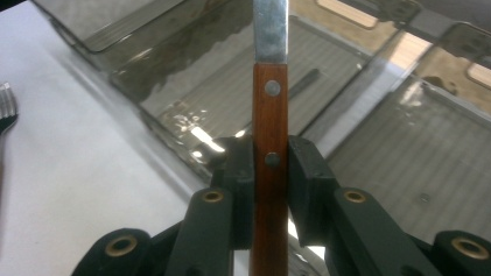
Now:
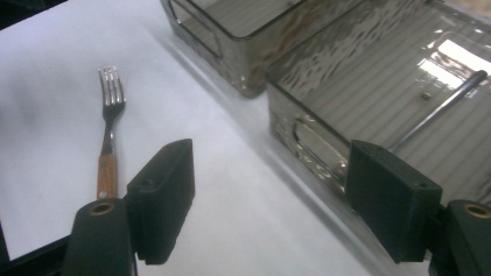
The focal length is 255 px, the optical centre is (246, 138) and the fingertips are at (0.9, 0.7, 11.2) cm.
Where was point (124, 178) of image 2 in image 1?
[10, 182]
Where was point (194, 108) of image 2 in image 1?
[82, 115]
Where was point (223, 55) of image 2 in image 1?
[99, 68]
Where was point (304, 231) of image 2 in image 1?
[164, 205]
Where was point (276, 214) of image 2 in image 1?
[143, 195]
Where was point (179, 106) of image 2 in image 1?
[68, 115]
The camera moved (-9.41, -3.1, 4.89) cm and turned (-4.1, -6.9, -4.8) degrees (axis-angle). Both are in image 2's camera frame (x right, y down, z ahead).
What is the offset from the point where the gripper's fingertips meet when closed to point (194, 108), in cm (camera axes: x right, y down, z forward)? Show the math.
Same point in image 1: (82, 115)
Lens distortion: small
Without the rotation = (82, 115) rotated by (4.1, 6.9, 4.8) degrees = (124, 87)
Parallax in x = 124 - 194 = -70 px
Pixels from centre = 124 - 246 = -122 px
Depth = (focal length * move right - pixels from centre * move ahead) / parallax = (255 * (-9.41) - (-122) * 4.89) / (-70) = (-2399.55 - (-596.58)) / (-70) = -1802.97 / (-70) = 25.8 cm
Right of the camera = (x - centre x) * depth / focal length = (194 - 246) * 25.8 / 255 = -5.3 cm
Down from the camera = (y - centre y) * depth / focal length = (108 - 138) * 25.8 / 255 = -3.0 cm
Offset = (right, down, depth) - fingertips = (-5.3, -3.0, 25.8) - (0.9, 0.7, 11.2) = (-6.2, -3.7, 14.6) cm
Between the fingers? no
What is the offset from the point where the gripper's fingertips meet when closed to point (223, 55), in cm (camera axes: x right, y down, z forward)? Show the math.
Same point in image 1: (99, 68)
Lens distortion: small
Without the rotation = (99, 68) rotated by (4.1, 6.9, 4.8) degrees = (141, 42)
Parallax in x = 141 - 223 = -82 px
Pixels from centre = 141 - 246 = -105 px
Depth = (focal length * move right - pixels from centre * move ahead) / parallax = (255 * (-9.41) - (-105) * 4.89) / (-82) = (-2399.55 - (-513.45)) / (-82) = -1886.1 / (-82) = 23.0 cm
Right of the camera = (x - centre x) * depth / focal length = (223 - 246) * 23.0 / 255 = -2.1 cm
Down from the camera = (y - centre y) * depth / focal length = (55 - 138) * 23.0 / 255 = -7.5 cm
Offset = (right, down, depth) - fingertips = (-2.1, -7.5, 23.0) - (0.9, 0.7, 11.2) = (-3.0, -8.2, 11.8) cm
Between the fingers? no
